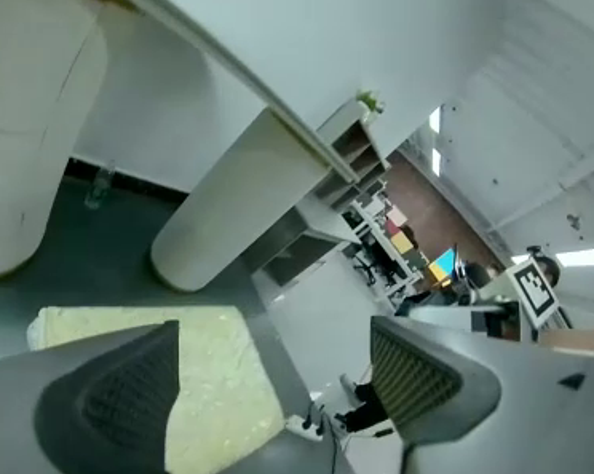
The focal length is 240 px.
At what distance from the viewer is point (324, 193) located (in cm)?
180.4

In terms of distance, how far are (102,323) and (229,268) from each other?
0.94m

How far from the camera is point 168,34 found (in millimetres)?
503

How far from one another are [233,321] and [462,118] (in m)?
3.82

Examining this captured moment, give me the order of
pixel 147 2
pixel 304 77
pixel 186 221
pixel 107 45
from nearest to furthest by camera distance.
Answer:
pixel 147 2, pixel 107 45, pixel 186 221, pixel 304 77

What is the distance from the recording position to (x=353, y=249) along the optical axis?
404.8 centimetres

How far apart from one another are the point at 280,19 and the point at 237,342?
3.237 feet

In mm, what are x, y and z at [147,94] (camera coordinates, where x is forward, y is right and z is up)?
(628, -498, 468)

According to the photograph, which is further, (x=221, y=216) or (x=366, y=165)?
(x=366, y=165)

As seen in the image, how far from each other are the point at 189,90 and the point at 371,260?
387.1cm

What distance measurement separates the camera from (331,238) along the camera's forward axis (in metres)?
1.50

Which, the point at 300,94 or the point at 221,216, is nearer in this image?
the point at 221,216

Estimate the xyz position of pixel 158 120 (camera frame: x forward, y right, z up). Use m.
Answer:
(0.732, -0.506, 0.420)

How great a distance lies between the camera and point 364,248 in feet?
13.48

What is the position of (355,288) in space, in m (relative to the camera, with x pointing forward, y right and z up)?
(3.370, 0.813, -0.720)

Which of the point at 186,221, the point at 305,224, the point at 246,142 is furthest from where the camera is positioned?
the point at 305,224

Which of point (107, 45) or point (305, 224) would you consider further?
point (305, 224)

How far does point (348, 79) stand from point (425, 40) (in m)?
0.58

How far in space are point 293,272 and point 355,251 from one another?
2379mm

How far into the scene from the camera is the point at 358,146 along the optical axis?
1.42m

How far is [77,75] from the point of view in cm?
21.6

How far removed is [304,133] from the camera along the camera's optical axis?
45.9 centimetres

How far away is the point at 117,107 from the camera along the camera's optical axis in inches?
23.71
